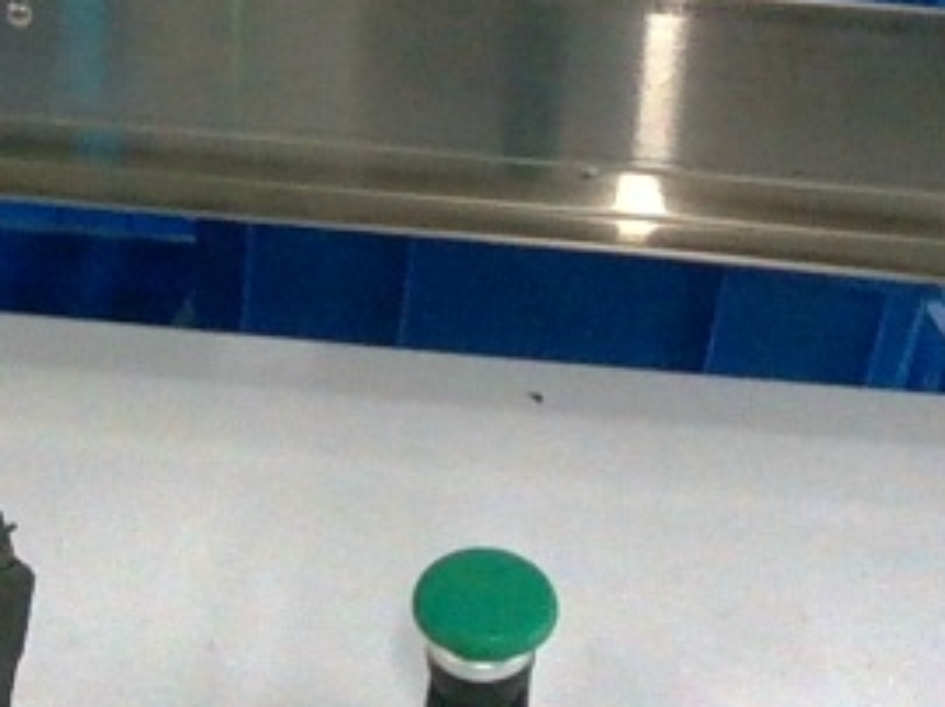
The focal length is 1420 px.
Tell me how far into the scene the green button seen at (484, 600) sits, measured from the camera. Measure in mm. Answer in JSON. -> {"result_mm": 367}
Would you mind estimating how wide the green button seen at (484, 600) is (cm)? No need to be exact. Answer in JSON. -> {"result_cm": 4}
